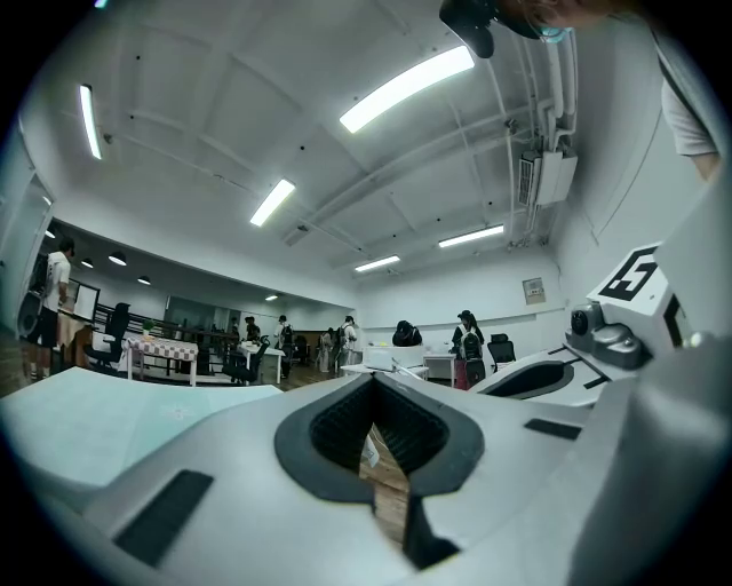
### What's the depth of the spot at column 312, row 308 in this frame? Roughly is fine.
5.91 m

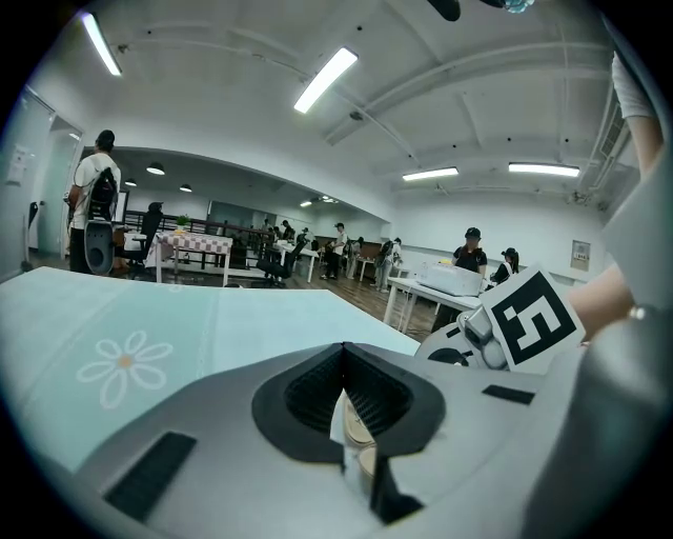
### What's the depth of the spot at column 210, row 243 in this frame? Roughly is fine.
1.60 m

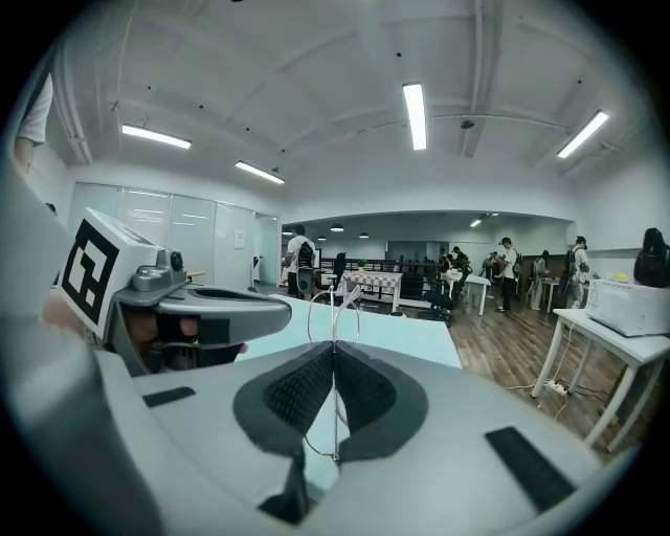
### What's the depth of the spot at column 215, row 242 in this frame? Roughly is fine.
3.16 m

